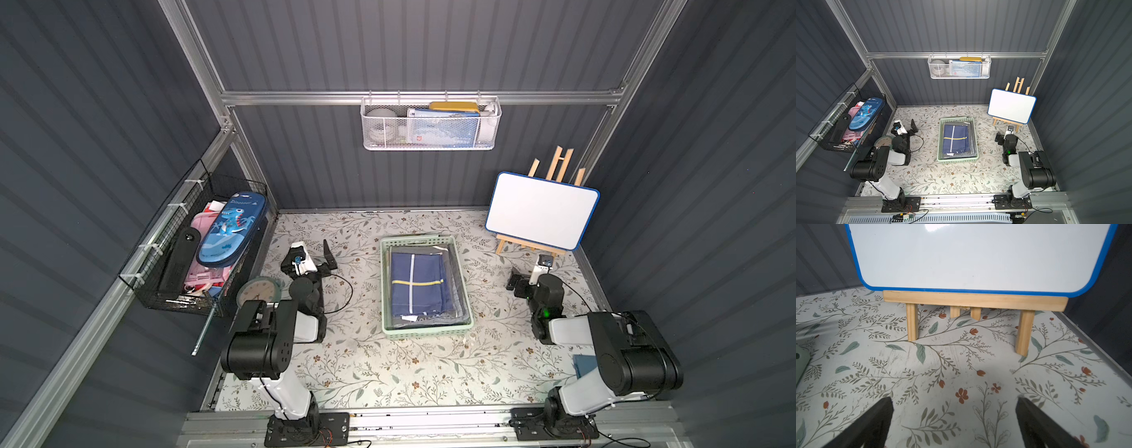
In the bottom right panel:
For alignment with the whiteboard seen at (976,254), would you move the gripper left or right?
right
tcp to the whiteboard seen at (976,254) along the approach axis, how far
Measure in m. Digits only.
0.093
